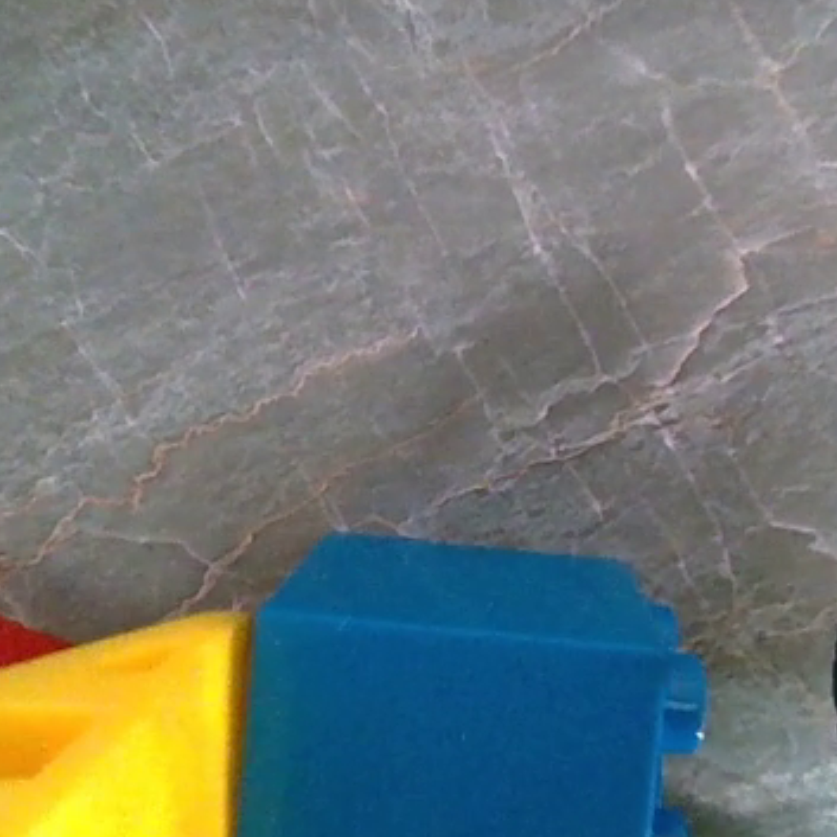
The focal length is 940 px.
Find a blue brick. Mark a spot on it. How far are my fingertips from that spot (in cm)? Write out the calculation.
Where the fingertips would meet: pixel (540, 655), depth ≈ 9.4 cm
Blue brick: pixel (470, 710), depth ≈ 8.4 cm
Ahead = object depth − fingertip depth = 8.4 − 9.4 = -1.0 cm
Right of the fingertips ≈ -0.6 cm
Down from the fingertips ≈ 0.1 cm
Total distance = √(ahead² + right² + down²) = √((-1.0)² + (-0.6)² + 0.1²) = 1.2 cm
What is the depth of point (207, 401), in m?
0.12
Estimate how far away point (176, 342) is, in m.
0.12
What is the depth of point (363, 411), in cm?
11.7
